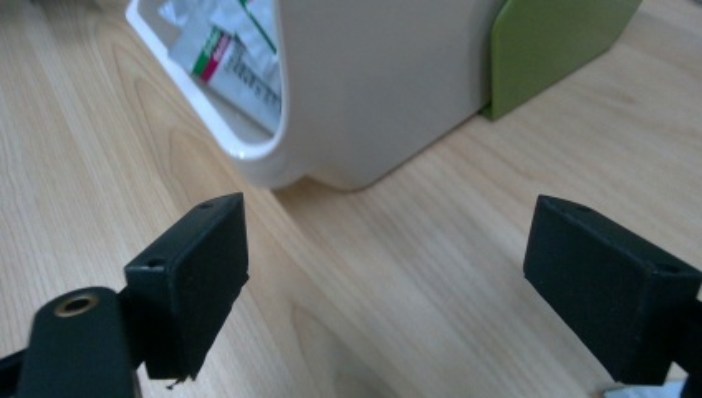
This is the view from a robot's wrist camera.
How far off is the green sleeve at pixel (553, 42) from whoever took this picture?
about 177 mm

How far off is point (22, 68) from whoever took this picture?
about 239 mm

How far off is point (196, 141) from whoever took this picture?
about 198 mm

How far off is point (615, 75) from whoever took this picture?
about 224 mm

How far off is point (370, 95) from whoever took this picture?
about 126 mm

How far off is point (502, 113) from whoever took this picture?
about 199 mm

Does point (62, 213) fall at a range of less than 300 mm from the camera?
yep

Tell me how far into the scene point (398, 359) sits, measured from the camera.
about 132 mm

